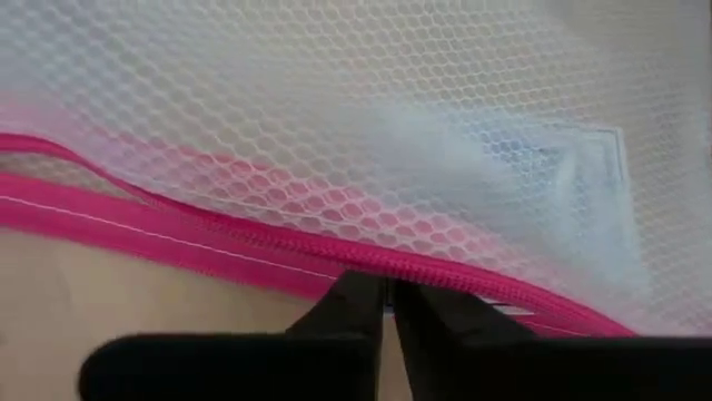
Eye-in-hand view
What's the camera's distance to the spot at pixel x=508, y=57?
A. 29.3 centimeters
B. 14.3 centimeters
B
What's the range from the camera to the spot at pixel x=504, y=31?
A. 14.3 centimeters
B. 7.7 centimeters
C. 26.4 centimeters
A
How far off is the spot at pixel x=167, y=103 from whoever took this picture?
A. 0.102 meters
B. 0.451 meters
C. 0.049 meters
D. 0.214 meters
A
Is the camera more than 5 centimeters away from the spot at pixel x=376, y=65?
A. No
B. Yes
B
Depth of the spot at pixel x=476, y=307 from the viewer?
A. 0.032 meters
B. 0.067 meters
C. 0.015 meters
B
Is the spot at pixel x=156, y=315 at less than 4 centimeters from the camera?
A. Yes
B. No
B
